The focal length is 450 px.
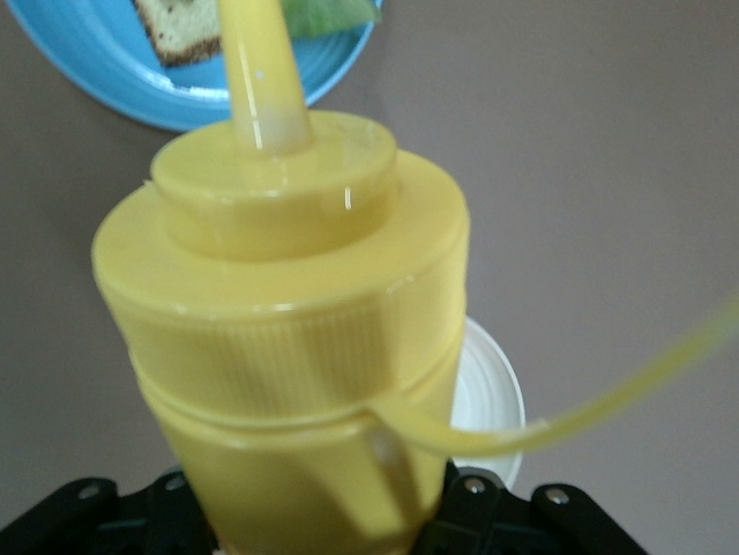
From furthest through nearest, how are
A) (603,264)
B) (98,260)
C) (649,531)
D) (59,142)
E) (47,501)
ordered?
(649,531) > (603,264) > (59,142) > (47,501) > (98,260)

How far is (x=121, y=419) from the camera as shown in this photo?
28.6cm

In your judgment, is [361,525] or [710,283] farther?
[710,283]

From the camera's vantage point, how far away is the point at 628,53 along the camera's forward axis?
30.7 centimetres

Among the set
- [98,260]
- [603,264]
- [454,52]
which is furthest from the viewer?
[603,264]

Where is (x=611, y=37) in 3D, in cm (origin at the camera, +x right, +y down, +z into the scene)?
(16.4, -16.6, 30.4)

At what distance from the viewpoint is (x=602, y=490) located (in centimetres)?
35.7

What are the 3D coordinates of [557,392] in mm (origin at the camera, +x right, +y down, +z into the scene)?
(140, 86, 336)

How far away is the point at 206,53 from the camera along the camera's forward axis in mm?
251

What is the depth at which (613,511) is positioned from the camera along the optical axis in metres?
0.362

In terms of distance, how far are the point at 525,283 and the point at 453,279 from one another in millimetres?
58

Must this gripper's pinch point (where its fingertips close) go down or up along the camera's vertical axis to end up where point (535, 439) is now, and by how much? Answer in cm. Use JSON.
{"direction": "down", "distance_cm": 6.1}

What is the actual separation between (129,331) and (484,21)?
0.983 ft

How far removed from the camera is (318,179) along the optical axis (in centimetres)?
7.3

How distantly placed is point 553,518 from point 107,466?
294 millimetres

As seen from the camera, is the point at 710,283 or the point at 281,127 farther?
the point at 710,283

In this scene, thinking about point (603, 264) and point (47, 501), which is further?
point (603, 264)

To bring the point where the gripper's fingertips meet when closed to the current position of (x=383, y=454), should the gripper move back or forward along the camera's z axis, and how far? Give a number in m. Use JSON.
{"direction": "back", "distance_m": 0.079}

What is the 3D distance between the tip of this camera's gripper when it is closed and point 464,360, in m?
0.167

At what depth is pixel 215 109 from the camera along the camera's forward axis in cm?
25.6

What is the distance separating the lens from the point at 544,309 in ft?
1.065

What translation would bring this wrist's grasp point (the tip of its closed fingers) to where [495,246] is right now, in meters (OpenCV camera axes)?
(0.097, -0.082, 0.148)

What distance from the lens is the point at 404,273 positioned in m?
0.078

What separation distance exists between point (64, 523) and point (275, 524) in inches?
1.87

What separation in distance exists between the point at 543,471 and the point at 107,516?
32.6 cm

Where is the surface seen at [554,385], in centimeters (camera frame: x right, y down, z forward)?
(13.7, 8.0, 33.5)
